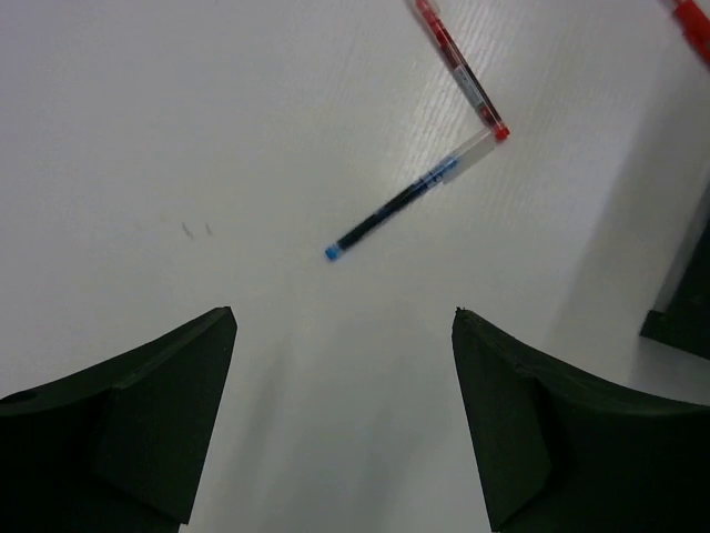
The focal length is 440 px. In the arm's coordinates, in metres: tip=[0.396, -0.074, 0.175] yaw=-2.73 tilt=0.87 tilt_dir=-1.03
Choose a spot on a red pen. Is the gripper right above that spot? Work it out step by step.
Red pen: at (472, 88)
Going straight down, the gripper lands at: (382, 290)
Offset right in the picture ~ 0.063 m
Offset up in the picture ~ 0.140 m
Picture right, in the arm's axes = (cos(yaw), sin(yaw)) = (cos(-2.73), sin(-2.73)) = (-0.916, -0.400)
Picture up, in the arm's axes = (-sin(yaw), cos(yaw)) = (0.400, -0.916)
Move = offset right * picture right + offset up * picture up = 0.063 * (-0.916, -0.400) + 0.140 * (0.400, -0.916) = (-0.002, -0.153) m
Target = tip + move = (0.396, -0.074) + (-0.002, -0.153) = (0.394, -0.227) m
Distance to move = sqrt((-0.002)**2 + (-0.153)**2) = 0.153 m
Lined up (within 0.02 m)? 0.153 >= 0.02, so no
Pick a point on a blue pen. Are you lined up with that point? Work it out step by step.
Blue pen: at (482, 143)
Going straight down, the gripper lands at: (382, 290)
Offset right in the picture ~ 0.071 m
Offset up in the picture ~ 0.102 m
Picture right, in the arm's axes = (cos(yaw), sin(yaw)) = (cos(-2.73), sin(-2.73)) = (-0.916, -0.400)
Picture up, in the arm's axes = (-sin(yaw), cos(yaw)) = (0.400, -0.916)
Move = offset right * picture right + offset up * picture up = 0.071 * (-0.916, -0.400) + 0.102 * (0.400, -0.916) = (-0.024, -0.122) m
Target = tip + move = (0.396, -0.074) + (-0.024, -0.122) = (0.372, -0.196) m
Distance to move = sqrt((-0.024)**2 + (-0.122)**2) = 0.124 m
Lined up (within 0.02 m)? 0.124 >= 0.02, so no
